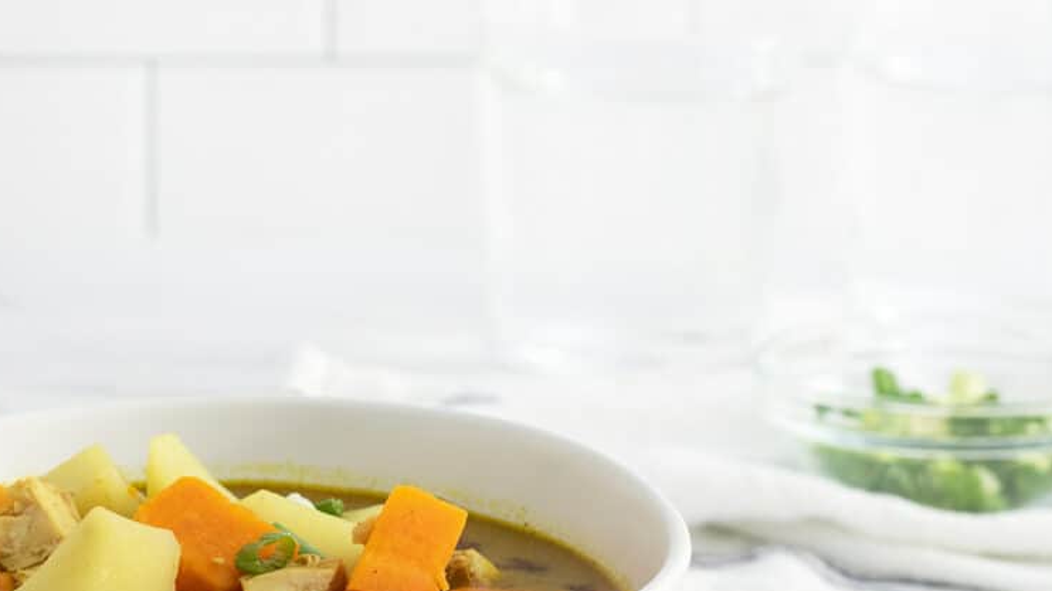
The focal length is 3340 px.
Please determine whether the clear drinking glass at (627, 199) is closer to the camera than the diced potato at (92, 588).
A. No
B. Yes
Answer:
A.
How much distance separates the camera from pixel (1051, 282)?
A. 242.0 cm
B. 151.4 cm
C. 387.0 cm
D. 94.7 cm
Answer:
D.
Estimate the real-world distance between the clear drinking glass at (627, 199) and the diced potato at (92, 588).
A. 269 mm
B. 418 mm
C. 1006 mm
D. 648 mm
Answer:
B.
